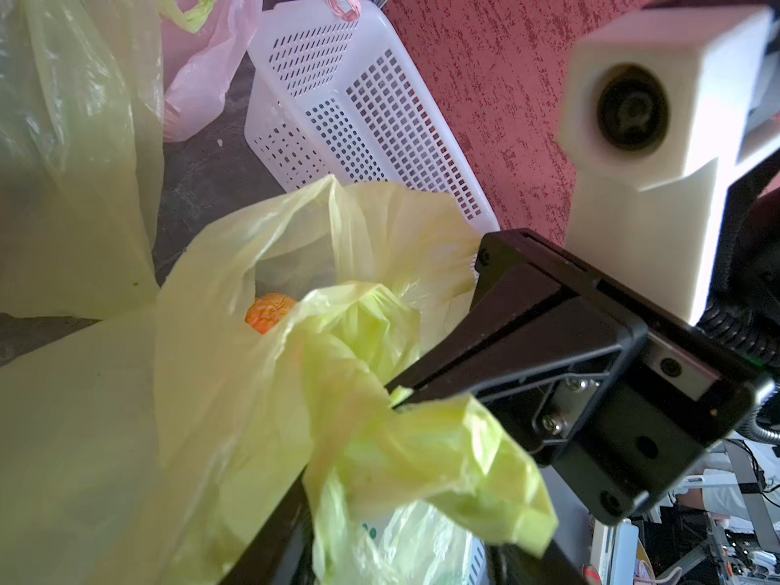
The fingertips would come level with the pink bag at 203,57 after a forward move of 194 millimeters.
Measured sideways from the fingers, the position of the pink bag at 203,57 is 131 millimeters left.
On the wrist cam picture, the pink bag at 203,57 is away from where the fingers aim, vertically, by 118 millimeters up.
